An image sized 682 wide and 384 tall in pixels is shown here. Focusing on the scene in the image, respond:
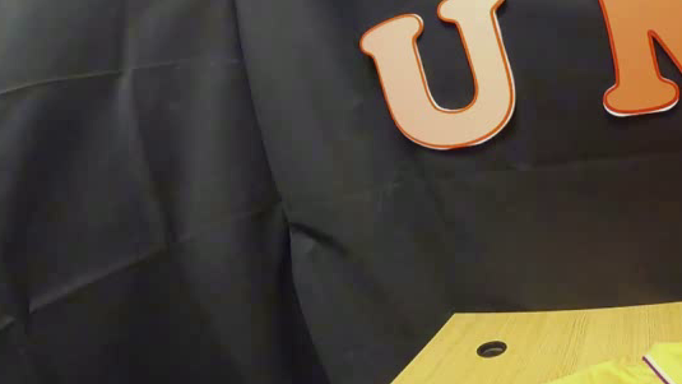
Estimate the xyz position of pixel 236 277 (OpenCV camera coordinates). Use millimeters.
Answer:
(-218, 182, 786)

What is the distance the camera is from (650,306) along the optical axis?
1.613 feet

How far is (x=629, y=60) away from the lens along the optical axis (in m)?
0.446

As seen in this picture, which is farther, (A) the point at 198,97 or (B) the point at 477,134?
(A) the point at 198,97

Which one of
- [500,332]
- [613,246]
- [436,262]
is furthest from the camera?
[436,262]

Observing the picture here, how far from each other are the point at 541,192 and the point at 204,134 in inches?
25.55

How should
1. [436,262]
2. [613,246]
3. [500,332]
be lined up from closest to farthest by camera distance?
[613,246] → [500,332] → [436,262]

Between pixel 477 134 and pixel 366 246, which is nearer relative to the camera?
pixel 477 134

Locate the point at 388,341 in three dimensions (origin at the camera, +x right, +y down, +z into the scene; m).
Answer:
(0.084, 0.357, 0.815)

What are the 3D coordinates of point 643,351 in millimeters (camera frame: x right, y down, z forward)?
(392, 251, 399)

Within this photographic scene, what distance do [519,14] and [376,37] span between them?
275 mm

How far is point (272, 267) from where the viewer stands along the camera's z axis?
0.846m

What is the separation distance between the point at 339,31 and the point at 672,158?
67.2cm

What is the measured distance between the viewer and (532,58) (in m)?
0.550

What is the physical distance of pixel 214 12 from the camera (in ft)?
2.732

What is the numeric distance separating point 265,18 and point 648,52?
2.488ft

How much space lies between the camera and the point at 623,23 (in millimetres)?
434

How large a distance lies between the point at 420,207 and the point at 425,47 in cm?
33.7

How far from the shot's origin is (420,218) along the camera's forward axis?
77.3cm

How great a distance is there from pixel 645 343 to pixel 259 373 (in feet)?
2.342

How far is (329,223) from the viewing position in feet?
2.727

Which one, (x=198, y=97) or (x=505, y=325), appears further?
(x=198, y=97)

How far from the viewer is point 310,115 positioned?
822 mm
